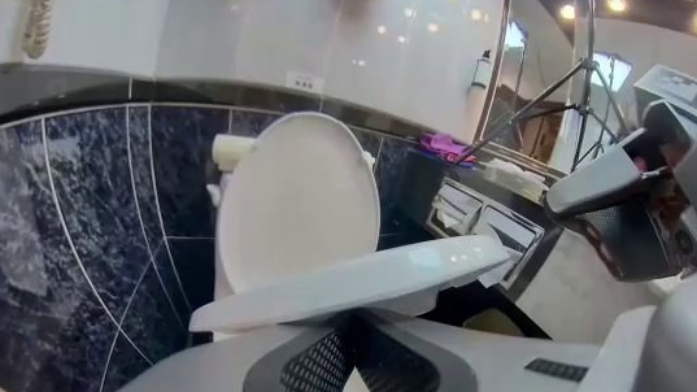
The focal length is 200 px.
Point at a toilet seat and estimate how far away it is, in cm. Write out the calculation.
Pixel: (369, 282)
Endpoints: (343, 261), (353, 308)
Size in pixels = sqrt((353 - 343)**2 + (308 - 261)**2) = 48 px
Physical size ~ 2.2 cm
Depth = focal length * physical size / size in pixels = 200 * 2.2 / 48 = 9.2 cm
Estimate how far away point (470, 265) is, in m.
0.09
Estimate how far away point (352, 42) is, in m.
0.46
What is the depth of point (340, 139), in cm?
39.3
